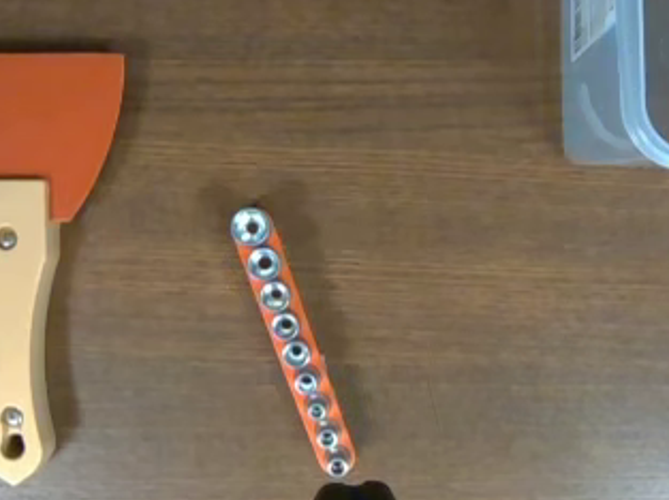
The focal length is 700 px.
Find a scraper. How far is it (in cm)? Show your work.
Location: (11, 261)
Edges: (5, 54), (5, 479)
Apparent size = 479 - 54 = 425 px
Real size: about 17.9 cm
Distance = focal length * real size / apparent size = 700 * 17.9 / 425 = 29.5 cm
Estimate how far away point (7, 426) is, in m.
0.294
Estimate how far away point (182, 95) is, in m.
0.304
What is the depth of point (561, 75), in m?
0.309
